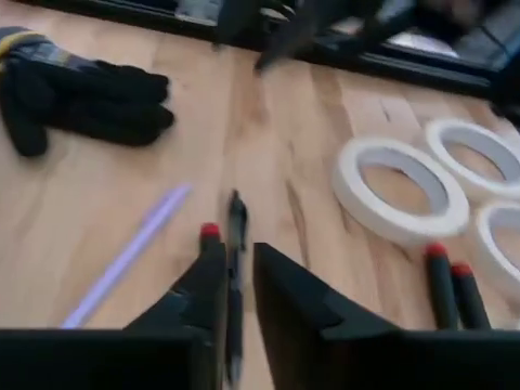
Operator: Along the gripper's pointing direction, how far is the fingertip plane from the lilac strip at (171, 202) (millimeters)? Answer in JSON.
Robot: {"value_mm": 151}
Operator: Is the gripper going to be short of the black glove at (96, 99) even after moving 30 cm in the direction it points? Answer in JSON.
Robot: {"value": false}
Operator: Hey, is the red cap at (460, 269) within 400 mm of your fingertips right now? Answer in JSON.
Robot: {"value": true}
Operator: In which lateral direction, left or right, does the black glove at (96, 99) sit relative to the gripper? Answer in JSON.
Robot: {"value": "left"}
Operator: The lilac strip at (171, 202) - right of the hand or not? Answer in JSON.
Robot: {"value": false}
